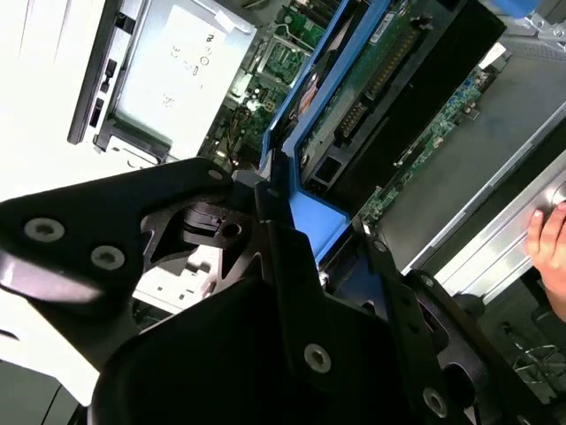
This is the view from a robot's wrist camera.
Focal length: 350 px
Operator: In this picture, how far from the camera is point 394,305, in inches?
Robot: ~3.7 in.
Operator: how far away is point 180,69 from the camera in this shot
(Unit: inches)
Robot: ~10.9 in.
Operator: How far does point 499,118 lie from the point of view of this shot, in inches?
Robot: ~14.5 in.
Operator: how far between point 167,35 and point 180,69
(Unit: inches)
Robot: ~1.0 in.
Operator: Tell me the distance from the viewpoint to point 61,35. (Unit: inches)
Robot: ~10.1 in.
Operator: How far away from the viewer does point 167,35 sit, in inches?
Robot: ~10.4 in.
Operator: Compute the depth of point 158,158 in camera coordinates. (Unit: inches)
Robot: ~11.9 in.
